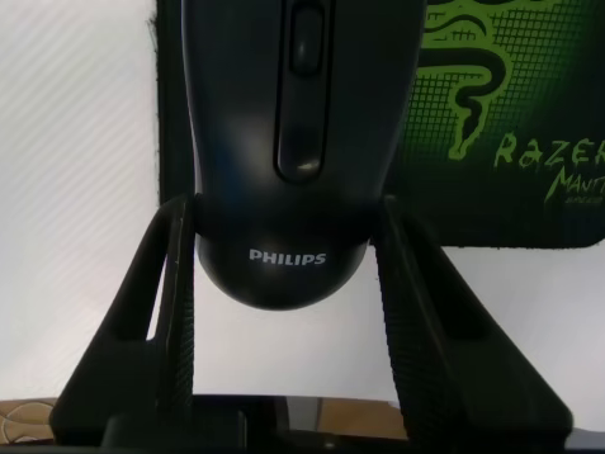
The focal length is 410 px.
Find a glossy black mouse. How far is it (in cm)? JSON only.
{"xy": [287, 114], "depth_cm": 9.5}
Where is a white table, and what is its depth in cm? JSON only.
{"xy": [4, 190], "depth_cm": 21.0}
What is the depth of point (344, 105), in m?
0.095
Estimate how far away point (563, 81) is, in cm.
21.3
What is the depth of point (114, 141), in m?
0.205
